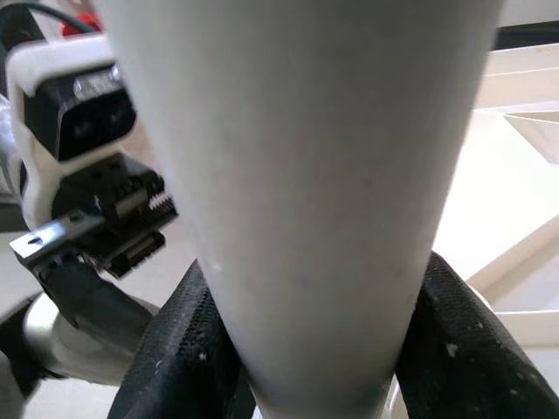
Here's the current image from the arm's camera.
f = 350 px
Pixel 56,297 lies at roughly 15.1 cm from the camera.
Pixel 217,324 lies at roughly 6.2 cm from the camera.
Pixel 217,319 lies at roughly 6.3 cm from the camera.
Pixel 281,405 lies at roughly 6.9 cm from the camera.
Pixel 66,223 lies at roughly 16.3 cm from the camera.
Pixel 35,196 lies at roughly 16.7 cm from the camera.
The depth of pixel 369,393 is 6.8 cm.
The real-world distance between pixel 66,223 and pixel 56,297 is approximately 3.3 cm.
